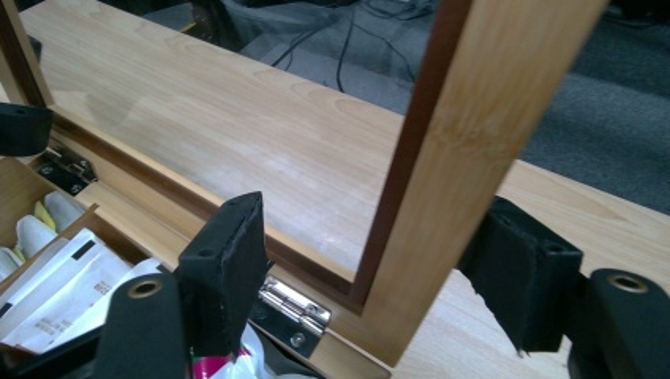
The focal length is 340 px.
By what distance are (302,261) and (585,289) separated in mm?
85

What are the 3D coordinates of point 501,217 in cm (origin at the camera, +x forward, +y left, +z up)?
(8.0, -3.9, -0.6)

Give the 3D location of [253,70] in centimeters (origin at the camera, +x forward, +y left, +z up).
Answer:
(33.6, 7.9, 11.7)

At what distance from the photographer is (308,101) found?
307mm

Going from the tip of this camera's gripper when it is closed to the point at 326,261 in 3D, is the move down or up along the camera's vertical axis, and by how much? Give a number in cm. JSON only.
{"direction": "down", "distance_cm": 1.9}

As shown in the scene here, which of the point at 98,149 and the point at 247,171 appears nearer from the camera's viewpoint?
the point at 98,149

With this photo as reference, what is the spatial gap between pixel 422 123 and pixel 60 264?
166 mm

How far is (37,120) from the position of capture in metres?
0.149

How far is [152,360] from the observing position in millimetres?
48

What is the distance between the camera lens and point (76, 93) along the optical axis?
0.321m

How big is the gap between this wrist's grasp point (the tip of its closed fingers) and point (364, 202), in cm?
13.3

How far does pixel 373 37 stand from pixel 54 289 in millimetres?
1560

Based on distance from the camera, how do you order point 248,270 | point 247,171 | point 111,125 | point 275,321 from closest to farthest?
point 248,270 → point 275,321 → point 247,171 → point 111,125

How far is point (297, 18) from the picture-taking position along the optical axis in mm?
1596

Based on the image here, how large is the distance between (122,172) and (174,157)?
0.404 feet

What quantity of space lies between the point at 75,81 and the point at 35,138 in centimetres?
23.1

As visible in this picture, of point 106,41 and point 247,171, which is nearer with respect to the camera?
point 247,171

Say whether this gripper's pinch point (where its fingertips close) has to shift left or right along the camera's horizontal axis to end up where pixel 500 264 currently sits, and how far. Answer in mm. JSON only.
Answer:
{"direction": "right", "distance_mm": 29}

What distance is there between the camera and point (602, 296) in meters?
0.059

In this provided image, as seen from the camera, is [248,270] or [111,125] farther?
[111,125]

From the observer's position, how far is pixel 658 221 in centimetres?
23.2

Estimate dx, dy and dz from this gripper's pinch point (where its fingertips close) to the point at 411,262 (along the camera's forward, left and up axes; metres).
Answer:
(-0.019, -0.012, -0.013)

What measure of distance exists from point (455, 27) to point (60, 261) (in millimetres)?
179

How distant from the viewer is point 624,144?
1.130m

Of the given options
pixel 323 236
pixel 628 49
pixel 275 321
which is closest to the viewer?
pixel 275 321

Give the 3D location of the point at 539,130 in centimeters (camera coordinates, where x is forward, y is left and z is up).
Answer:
(117.6, -70.7, 20.4)

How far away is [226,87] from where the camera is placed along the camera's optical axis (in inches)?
12.67
